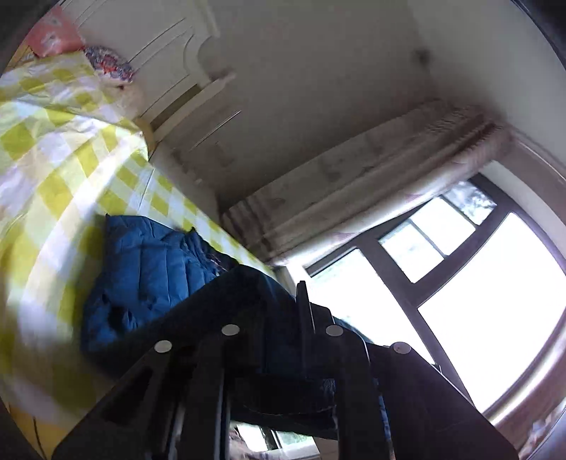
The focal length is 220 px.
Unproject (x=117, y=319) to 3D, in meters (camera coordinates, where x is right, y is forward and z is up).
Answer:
(-0.212, 0.207, -0.107)

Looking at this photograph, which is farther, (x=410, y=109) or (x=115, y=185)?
(x=410, y=109)

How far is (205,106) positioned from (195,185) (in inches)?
18.57

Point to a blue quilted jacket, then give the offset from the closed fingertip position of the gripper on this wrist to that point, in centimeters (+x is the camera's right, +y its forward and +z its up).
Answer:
(148, 268), offset (-21.8, 17.4, -1.8)

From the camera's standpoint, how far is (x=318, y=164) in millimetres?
1260

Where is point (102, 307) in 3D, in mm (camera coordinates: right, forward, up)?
(-228, 195, -90)

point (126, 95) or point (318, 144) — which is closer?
point (126, 95)

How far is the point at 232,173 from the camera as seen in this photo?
138.0cm

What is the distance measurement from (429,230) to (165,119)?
1.73 meters

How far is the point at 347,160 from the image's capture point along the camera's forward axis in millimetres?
1264

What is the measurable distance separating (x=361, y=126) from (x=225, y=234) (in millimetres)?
1295

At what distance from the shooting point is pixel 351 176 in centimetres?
121.3

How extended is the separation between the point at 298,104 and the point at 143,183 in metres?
1.12

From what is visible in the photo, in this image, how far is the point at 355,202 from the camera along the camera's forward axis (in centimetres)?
98.8

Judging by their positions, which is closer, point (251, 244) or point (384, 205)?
point (384, 205)

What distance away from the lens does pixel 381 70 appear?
114.1 cm

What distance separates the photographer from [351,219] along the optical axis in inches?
37.65

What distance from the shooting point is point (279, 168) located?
146.1 centimetres
